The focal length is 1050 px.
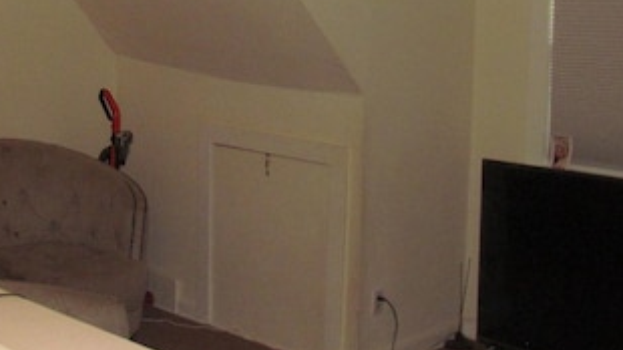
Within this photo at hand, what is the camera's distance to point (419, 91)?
16.2ft

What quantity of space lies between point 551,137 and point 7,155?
2.61m

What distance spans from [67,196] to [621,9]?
2.73 meters

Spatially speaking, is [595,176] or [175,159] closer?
[595,176]

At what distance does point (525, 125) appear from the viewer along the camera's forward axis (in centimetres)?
507

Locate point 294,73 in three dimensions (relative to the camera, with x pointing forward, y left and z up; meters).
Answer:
(4.81, 0.08, 0.47)

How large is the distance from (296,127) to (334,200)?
0.40m

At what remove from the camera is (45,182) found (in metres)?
5.10

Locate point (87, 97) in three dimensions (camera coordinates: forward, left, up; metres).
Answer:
(5.69, 1.24, 0.43)

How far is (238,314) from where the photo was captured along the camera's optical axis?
17.3 ft

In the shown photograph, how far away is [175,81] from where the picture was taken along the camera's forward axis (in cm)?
547

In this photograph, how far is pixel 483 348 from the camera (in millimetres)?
5233

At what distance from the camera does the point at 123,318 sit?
136 inches

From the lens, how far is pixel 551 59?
4.94 meters

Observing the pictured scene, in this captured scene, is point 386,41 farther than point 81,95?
No

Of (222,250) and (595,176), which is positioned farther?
(222,250)

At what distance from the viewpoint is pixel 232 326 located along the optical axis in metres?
5.32

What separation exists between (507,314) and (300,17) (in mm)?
1655

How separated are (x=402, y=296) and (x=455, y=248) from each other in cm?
44

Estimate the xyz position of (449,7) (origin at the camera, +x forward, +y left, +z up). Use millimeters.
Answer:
(5025, -652, 799)

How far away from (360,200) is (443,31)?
934 millimetres
